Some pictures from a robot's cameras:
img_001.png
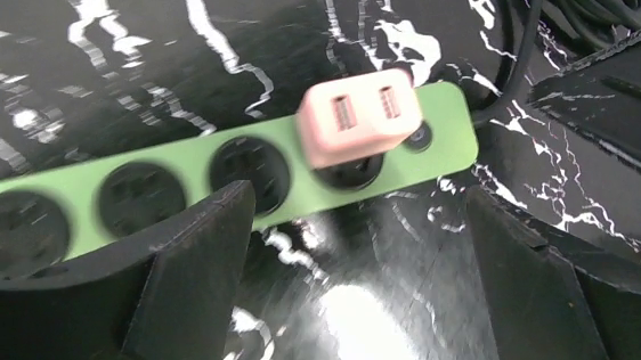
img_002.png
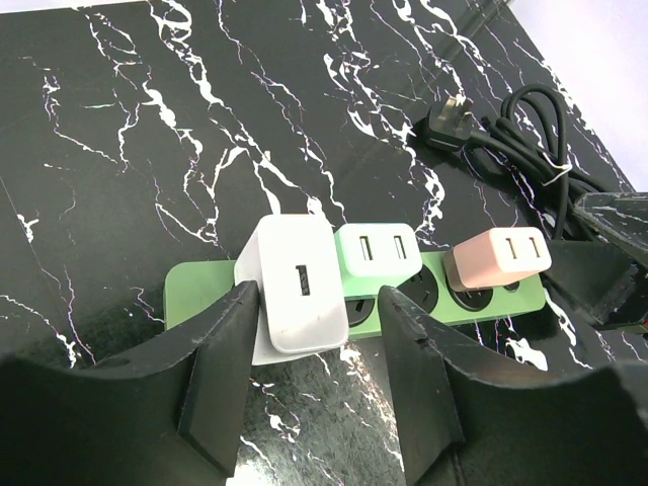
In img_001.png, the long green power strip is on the left.
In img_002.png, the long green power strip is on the left.
